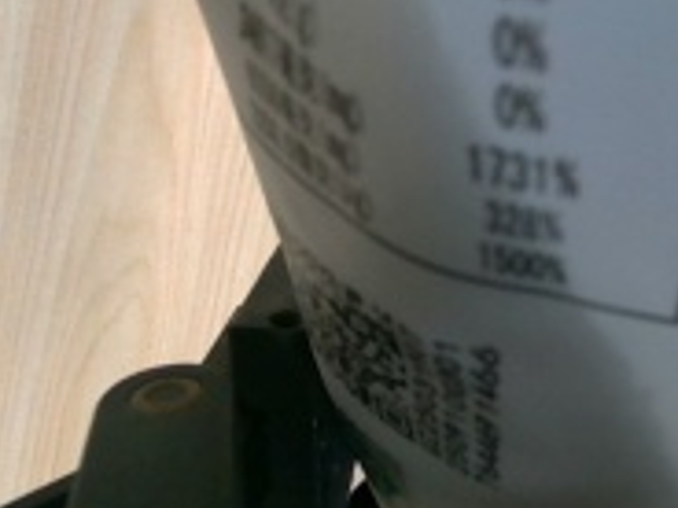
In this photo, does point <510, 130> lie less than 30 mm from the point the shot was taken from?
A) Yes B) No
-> B) No
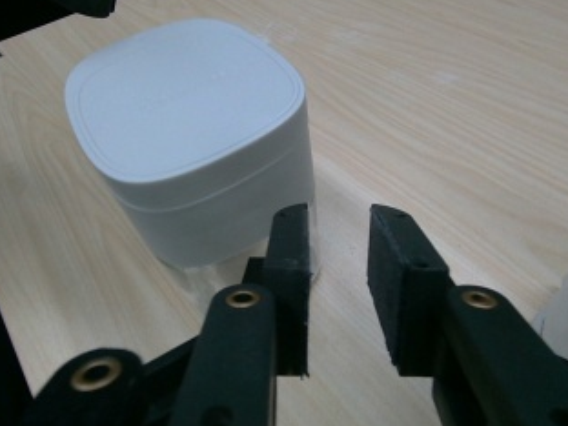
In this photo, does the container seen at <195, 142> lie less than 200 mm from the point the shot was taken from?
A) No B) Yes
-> B) Yes
